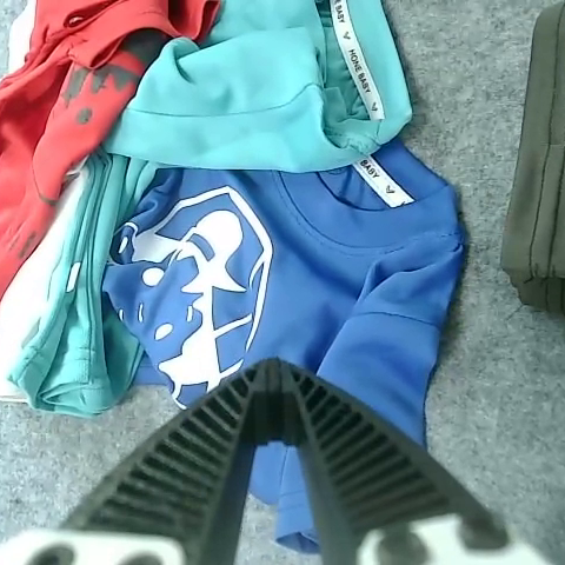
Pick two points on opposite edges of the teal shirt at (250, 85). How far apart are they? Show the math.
True span ≈ 13.9 cm
Endpoints: (140, 85), (405, 85)
Span in pixels = 405 − 140 = 265 px
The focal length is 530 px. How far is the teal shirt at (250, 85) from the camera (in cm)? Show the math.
Depth = focal length × true span / span in pixels = 530 × 13.9 / 265 = 27.8 cm
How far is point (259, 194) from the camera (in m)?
0.30
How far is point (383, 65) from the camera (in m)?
0.28
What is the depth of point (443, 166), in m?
0.27
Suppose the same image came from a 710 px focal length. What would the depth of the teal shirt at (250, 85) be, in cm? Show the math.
Depth = focal length × true span / span in pixels = 710 × 13.9 / 265 = 37.2 cm
